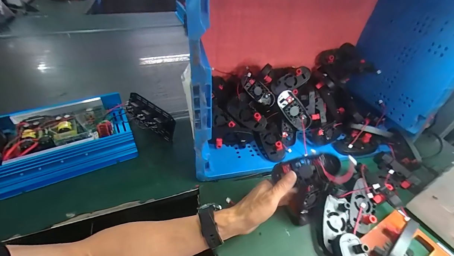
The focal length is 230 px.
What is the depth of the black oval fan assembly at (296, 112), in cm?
58.3
